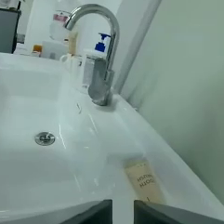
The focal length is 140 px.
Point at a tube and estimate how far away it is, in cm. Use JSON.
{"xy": [145, 182], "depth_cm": 23.4}
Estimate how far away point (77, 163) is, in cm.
34.1
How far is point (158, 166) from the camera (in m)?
0.271
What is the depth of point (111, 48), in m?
0.346
